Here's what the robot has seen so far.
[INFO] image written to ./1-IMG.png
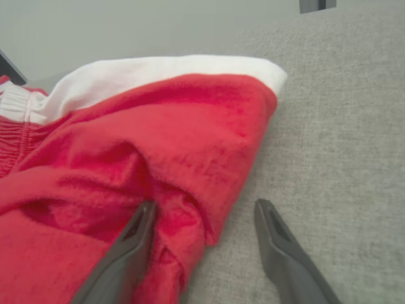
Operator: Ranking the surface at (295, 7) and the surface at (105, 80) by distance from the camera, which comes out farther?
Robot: the surface at (295, 7)
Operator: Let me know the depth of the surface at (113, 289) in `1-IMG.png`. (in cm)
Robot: 6.3 centimeters
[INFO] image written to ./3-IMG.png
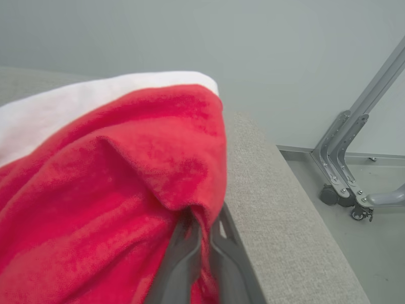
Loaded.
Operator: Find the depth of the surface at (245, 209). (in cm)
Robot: 18.9 centimeters
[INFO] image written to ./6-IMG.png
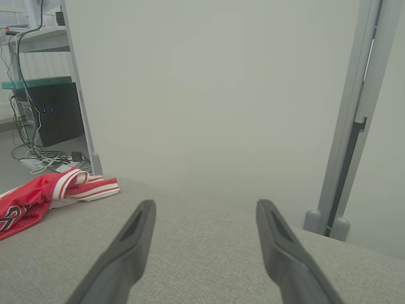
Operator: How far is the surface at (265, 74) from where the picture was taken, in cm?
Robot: 67.0 centimeters
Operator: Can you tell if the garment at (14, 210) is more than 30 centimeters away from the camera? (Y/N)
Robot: Y
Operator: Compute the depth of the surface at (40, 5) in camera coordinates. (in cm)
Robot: 164.1 centimeters
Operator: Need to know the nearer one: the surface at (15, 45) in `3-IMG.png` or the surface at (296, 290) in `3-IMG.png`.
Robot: the surface at (296, 290) in `3-IMG.png`
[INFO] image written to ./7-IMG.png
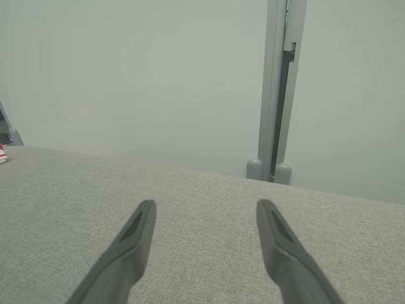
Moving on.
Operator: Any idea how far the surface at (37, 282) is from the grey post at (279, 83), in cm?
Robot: 55.6 centimeters
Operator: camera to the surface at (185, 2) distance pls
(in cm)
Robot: 57.1 centimeters
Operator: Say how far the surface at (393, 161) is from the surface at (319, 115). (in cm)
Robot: 18.3 centimeters
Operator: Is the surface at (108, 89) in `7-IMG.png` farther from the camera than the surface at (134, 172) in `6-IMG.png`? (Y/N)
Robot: N
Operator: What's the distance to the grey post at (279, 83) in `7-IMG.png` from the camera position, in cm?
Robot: 57.5 centimeters
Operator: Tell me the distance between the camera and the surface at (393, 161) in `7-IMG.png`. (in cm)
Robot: 52.3 centimeters
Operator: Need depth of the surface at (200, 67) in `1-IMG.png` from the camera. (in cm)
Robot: 13.9 centimeters
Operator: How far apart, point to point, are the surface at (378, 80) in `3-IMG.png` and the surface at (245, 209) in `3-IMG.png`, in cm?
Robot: 73.0 centimeters
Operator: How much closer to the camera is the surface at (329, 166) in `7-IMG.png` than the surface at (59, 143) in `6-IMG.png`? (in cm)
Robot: 170.1 centimeters
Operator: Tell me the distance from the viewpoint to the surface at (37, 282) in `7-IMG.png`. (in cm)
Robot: 18.1 centimeters
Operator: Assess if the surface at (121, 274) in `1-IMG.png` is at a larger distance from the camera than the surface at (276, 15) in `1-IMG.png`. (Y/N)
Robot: N
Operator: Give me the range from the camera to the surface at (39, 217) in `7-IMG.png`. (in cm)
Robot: 26.0 centimeters
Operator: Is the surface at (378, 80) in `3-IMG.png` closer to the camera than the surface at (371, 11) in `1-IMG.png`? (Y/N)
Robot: N
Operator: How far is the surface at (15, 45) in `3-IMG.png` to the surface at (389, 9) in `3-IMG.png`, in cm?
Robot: 81.2 centimeters
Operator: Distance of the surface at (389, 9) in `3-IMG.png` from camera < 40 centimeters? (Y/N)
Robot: N
